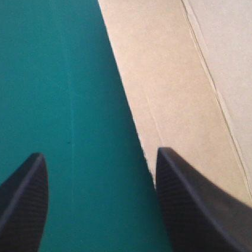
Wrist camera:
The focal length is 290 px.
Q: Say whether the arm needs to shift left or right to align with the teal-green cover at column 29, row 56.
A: left
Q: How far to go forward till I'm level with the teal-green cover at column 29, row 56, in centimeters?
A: 31.3 cm
